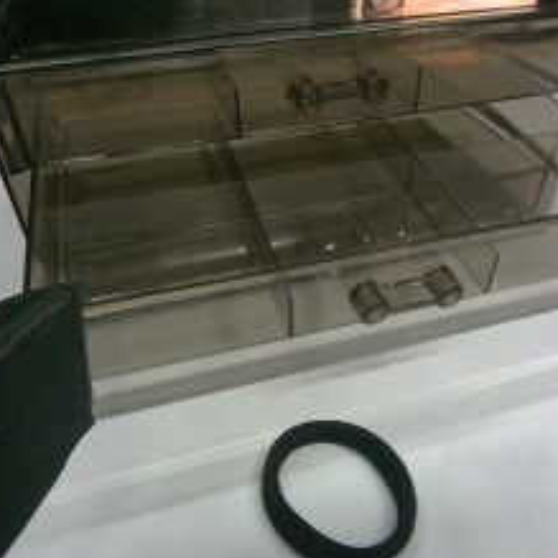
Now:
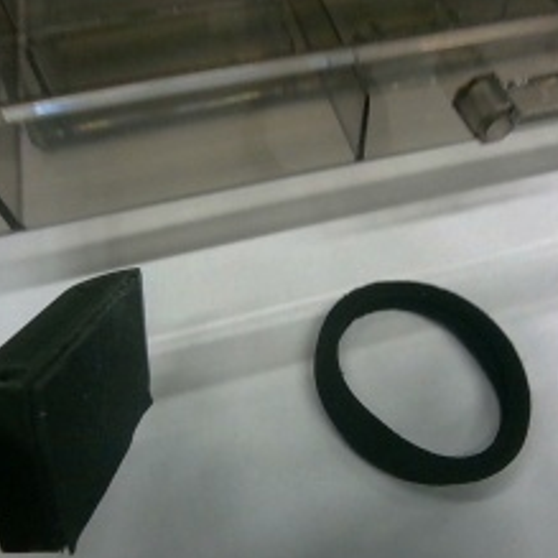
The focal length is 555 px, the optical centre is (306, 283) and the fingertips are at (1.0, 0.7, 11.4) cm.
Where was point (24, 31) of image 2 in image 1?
[62, 248]
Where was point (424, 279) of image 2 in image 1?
[345, 418]
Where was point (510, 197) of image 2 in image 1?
[411, 357]
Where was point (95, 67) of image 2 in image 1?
[106, 269]
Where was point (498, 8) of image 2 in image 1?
[399, 220]
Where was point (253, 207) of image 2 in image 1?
[222, 367]
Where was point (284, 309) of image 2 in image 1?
[241, 444]
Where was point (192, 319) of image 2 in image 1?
[172, 453]
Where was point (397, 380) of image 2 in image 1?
[323, 494]
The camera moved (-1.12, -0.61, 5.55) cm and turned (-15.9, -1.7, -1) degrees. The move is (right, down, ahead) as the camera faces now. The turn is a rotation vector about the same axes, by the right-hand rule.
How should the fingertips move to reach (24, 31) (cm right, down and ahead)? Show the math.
In image 1: (62, 248)
Lens distortion: small
With the camera's turn undone = (62, 248) rotated by (15.9, 1.7, 1) degrees = (70, 83)
Disparity in y = 83 - 31 = 52 px
Pixels from centre = 83 - 283 = -200 px
Depth = (focal length * move down - pixels from centre * move ahead) / disparity = (555 * (-0.61) - (-200) * 5.55) / 52 = (-338.55 - (-1110)) / 52 = 771.45 / 52 = 14.8 cm
Right of the camera = (x - centre x) * depth / focal length = (24 - 306) * 14.8 / 555 = -7.5 cm
Down from the camera = (y - centre y) * depth / focal length = (31 - 283) * 14.8 / 555 = -6.7 cm
Offset = (right, down, depth) - fingertips = (-7.5, -6.7, 14.8) - (1.0, 0.7, 11.4) = (-8.5, -7.4, 3.4) cm
Between the fingers? no
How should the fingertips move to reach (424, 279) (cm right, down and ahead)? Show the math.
In image 1: (345, 418)
Lens distortion: small
With the camera's turn undone = (345, 418) rotated by (15.9, 1.7, 1) degrees = (359, 262)
Disparity in x = 359 - 424 = -65 px
Pixels from centre = 359 - 306 = 53 px
Depth = (focal length * move right - pixels from centre * move ahead) / disparity = (555 * (-1.12) - 53 * 5.55) / (-65) = (-621.6 - 294.15) / (-65) = -915.75 / (-65) = 14.1 cm
Right of the camera = (x - centre x) * depth / focal length = (424 - 306) * 14.1 / 555 = 3.0 cm
Down from the camera = (y - centre y) * depth / focal length = (279 - 283) * 14.1 / 555 = -0.1 cm
Offset = (right, down, depth) - fingertips = (3.0, -0.1, 14.1) - (1.0, 0.7, 11.4) = (2.0, -0.8, 2.7) cm
Between the fingers? no
